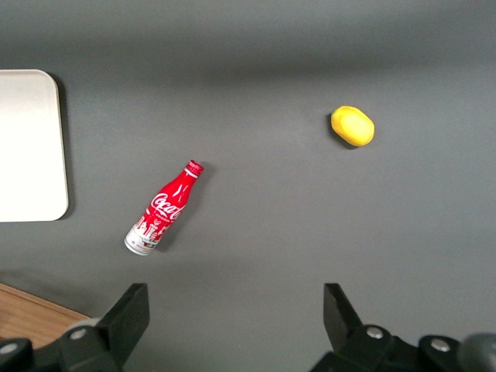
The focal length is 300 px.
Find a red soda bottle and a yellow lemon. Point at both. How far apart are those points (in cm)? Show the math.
Red soda bottle: at (164, 206), depth ~ 51.7 cm
Yellow lemon: at (353, 126), depth ~ 51.1 cm
Difference across the image ~ 35.2 cm
Depth difference = 51.7 - 51.1 = 0.6 cm
Total distance = sqrt(difference across the image**2 + depth difference**2) = sqrt(35.2**2 + 0.6**2) = 35.2 cm
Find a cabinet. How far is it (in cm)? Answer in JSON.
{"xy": [31, 314], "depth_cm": 53.9}
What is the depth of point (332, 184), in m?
0.566
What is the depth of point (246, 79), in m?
0.539
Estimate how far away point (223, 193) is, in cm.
56.3
